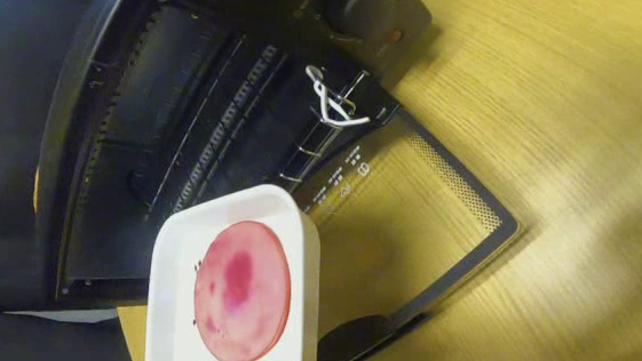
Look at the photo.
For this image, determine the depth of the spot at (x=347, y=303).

10.1 in.

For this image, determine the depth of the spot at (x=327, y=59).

8.2 in.

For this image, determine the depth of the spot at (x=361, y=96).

8.7 in.

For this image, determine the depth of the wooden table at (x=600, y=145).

6.1 in.

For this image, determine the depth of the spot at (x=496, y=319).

6.9 in.

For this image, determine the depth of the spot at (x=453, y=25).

9.4 in.

